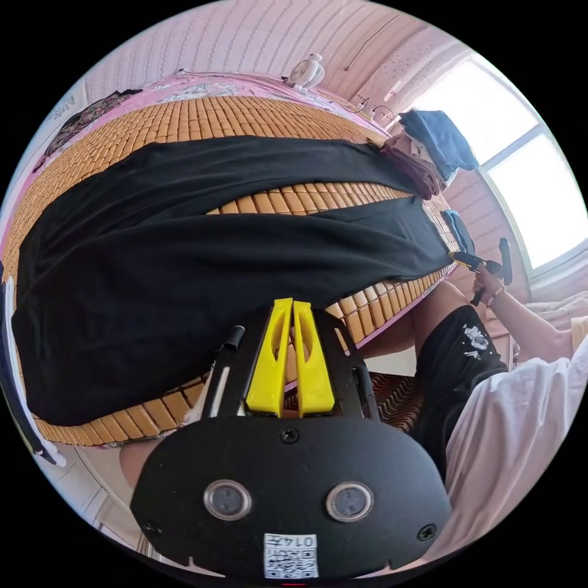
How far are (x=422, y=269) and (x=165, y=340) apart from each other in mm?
490

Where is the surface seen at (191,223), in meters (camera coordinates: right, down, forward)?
(-0.118, -0.086, 0.164)

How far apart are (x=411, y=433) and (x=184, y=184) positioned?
1.872 ft

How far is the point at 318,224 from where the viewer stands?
0.24 m

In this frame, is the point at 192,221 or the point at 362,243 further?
the point at 362,243

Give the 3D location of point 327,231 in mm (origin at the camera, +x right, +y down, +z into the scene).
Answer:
(47, -100, 241)

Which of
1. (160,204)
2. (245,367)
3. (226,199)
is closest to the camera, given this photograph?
(245,367)

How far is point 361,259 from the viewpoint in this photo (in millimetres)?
262

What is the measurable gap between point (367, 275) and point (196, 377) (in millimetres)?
267

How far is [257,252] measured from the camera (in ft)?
0.64

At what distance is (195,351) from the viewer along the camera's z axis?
150 millimetres

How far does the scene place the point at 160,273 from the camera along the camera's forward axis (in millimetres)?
149

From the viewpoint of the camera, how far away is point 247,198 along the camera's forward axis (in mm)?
226

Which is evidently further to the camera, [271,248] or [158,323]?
[271,248]

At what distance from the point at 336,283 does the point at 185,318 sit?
18.9 cm

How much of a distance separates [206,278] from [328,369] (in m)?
0.15

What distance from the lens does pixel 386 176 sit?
429mm

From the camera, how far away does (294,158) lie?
0.29m

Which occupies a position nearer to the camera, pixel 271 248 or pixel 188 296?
pixel 188 296

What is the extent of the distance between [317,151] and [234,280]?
1.302ft

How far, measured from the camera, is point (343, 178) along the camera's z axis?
32.2 centimetres

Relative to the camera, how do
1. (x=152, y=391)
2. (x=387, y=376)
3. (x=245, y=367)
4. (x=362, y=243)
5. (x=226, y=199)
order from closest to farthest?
1. (x=245, y=367)
2. (x=152, y=391)
3. (x=226, y=199)
4. (x=362, y=243)
5. (x=387, y=376)

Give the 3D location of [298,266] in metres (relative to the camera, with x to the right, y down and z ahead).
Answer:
(0.004, -0.042, 0.215)
